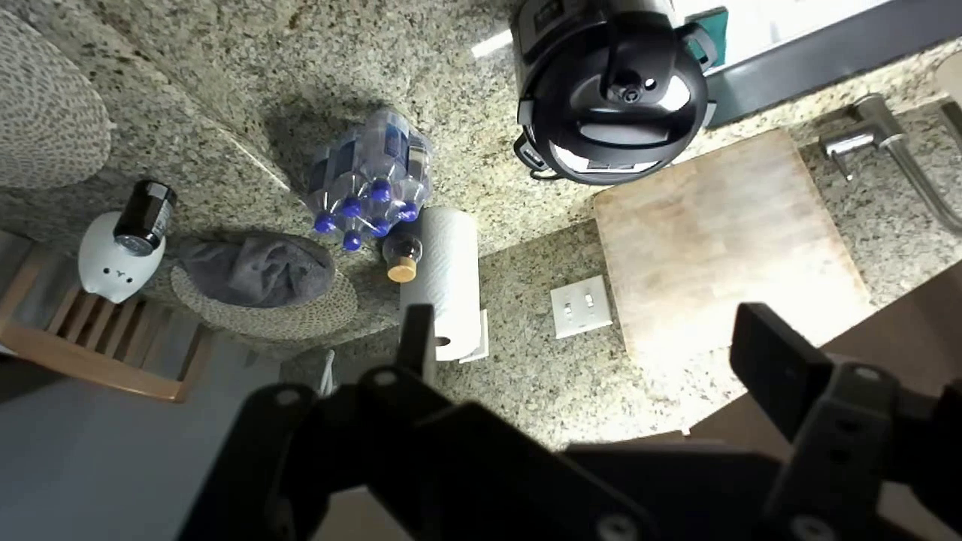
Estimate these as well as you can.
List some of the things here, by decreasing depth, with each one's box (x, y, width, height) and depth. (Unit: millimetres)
wooden chair: [0, 244, 213, 158], 1336 mm
round woven placemat: [171, 267, 186, 73], 1268 mm
white light switch plate: [551, 275, 62, 64], 1114 mm
white paper towel roll: [400, 207, 81, 154], 1077 mm
gray cloth: [178, 233, 156, 75], 1036 mm
wooden cutting board: [594, 130, 277, 232], 1021 mm
clear plastic water bottle: [382, 232, 41, 51], 988 mm
metal faucet: [819, 94, 143, 142], 953 mm
clear plastic water bottle: [304, 147, 26, 69], 937 mm
clear plastic water bottle: [364, 198, 37, 40], 936 mm
clear plastic water bottle: [392, 129, 39, 93], 935 mm
clear plastic water bottle: [325, 130, 43, 87], 907 mm
clear plastic water bottle: [359, 109, 51, 93], 907 mm
white animal-face plate: [78, 212, 88, 92], 898 mm
black can: [113, 179, 64, 77], 857 mm
round woven placemat: [0, 10, 110, 179], 804 mm
black pressure cooker: [511, 0, 206, 185], 632 mm

